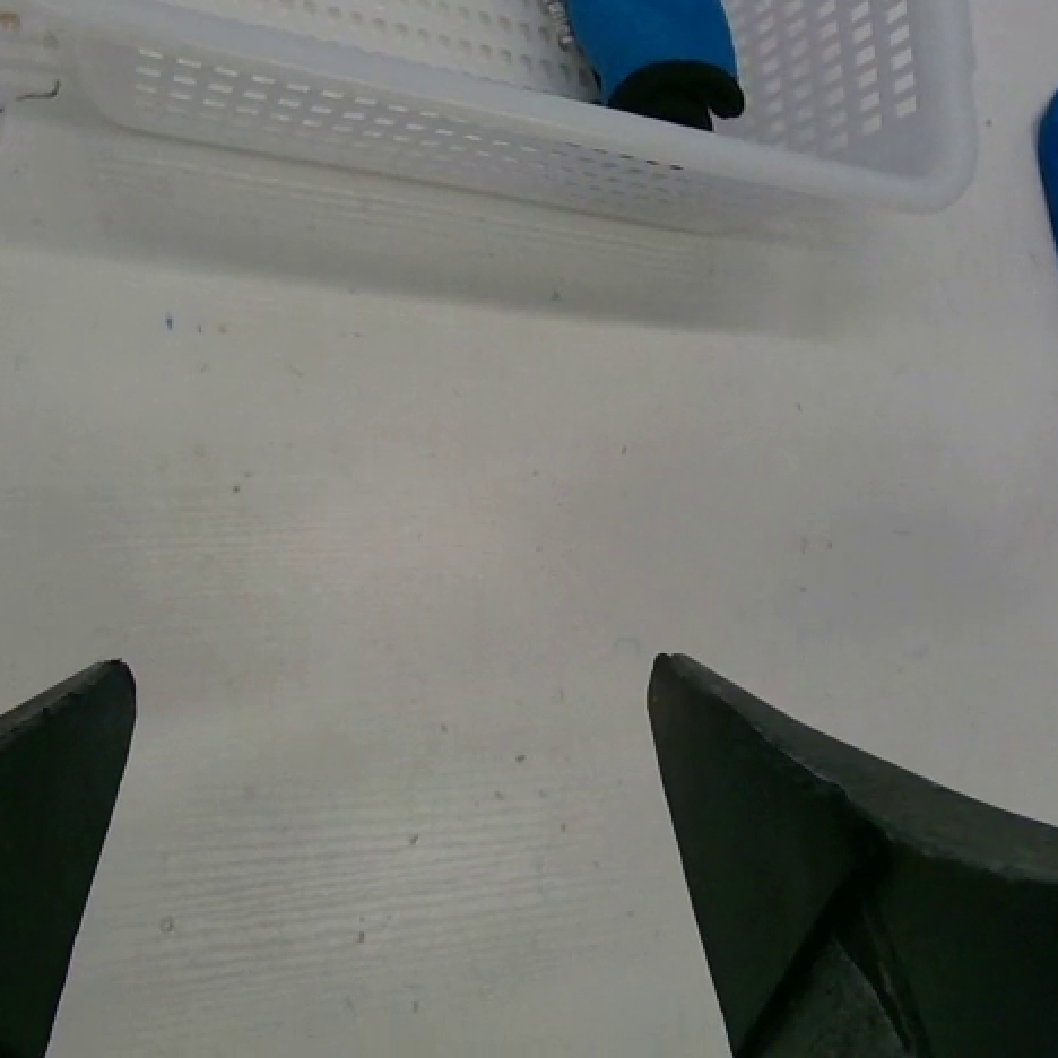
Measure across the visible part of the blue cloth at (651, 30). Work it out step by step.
True size ≈ 5.9 cm
Endpoints: (576, 40), (727, 20)
Apparent size = √((727 − 576)² + (40 − 20)²) = 152 px
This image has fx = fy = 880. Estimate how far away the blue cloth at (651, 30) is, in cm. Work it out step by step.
Depth = focal length × true size / apparent size = 880 × 5.9 / 152 = 34.2 cm
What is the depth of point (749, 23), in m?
0.390
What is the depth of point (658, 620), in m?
0.364
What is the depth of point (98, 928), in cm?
27.1
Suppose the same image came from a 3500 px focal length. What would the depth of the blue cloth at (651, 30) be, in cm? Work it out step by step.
Depth = focal length × true size / apparent size = 3500 × 5.9 / 152 = 135.9 cm
